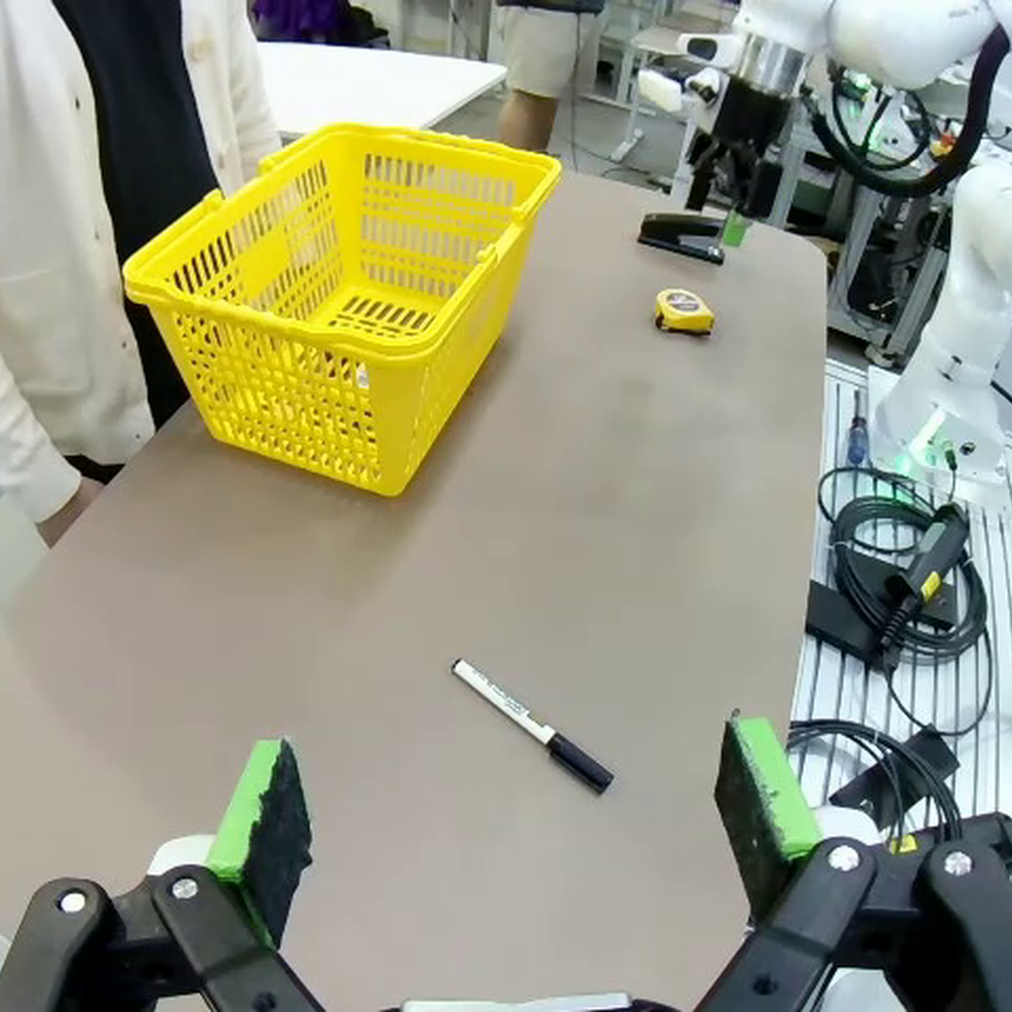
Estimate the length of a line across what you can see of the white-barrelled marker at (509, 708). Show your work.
Real size ≈ 13.6 cm
Edges: (454, 665), (607, 785)
Size in pixels = √((607 − 454)² + (785 − 665)²) = 194 px
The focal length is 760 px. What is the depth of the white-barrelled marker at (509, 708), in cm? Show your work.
Distance = focal length × real size / size in pixels = 760 × 13.6 / 194 = 53.3 cm
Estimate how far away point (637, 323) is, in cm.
83.8
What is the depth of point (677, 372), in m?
0.783
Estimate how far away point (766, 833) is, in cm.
10.4
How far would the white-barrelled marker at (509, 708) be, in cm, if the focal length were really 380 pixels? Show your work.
Distance = focal length × real size / size in pixels = 380 × 13.6 / 194 = 26.6 cm
